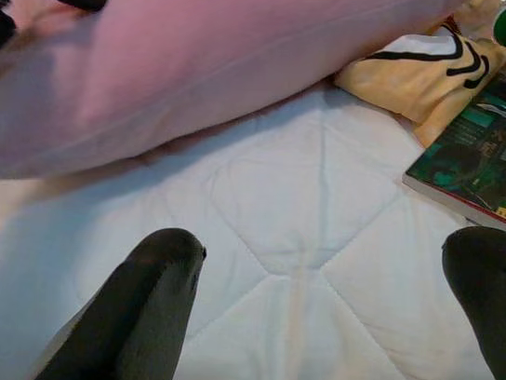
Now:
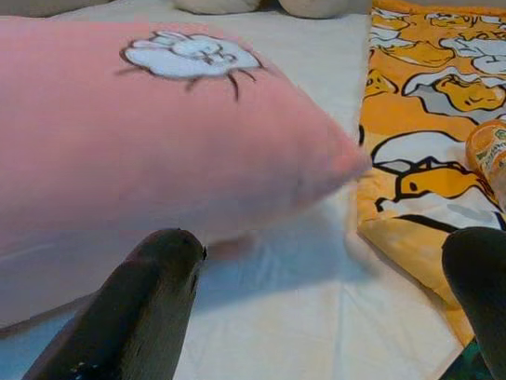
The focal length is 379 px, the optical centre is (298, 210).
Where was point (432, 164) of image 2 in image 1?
hidden
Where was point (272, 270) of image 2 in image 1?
[261, 124]
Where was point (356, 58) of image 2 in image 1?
out of view
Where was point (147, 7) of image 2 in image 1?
out of view
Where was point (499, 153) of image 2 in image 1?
out of view
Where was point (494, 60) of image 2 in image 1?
out of view
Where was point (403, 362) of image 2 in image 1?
[376, 169]
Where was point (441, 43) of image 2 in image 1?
out of view
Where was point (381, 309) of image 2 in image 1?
[357, 136]
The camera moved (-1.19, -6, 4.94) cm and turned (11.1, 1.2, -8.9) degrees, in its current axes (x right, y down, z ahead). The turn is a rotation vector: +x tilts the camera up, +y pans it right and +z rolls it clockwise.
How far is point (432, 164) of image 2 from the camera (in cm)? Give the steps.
In image 1: hidden, so can't triangulate
Depth ≈ 39.7 cm
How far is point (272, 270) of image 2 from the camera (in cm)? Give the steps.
In image 1: (261, 124)
Lens distortion: small
Without the rotation = (261, 124) rotated by (-11.1, -1.2, 8.9) degrees = (262, 193)
Disparity in y = 193 − 270 = -77 px
Pixels from centre = 193 − 210 = -17 px
Depth = (focal length × move down − pixels from centre × move ahead) ÷ disparity = (379 × (-6) − (-17) × 4.94) ÷ (-77) = (-2274 − (-83.98)) ÷ (-77) = -2190.02 ÷ (-77) = 28.4 cm
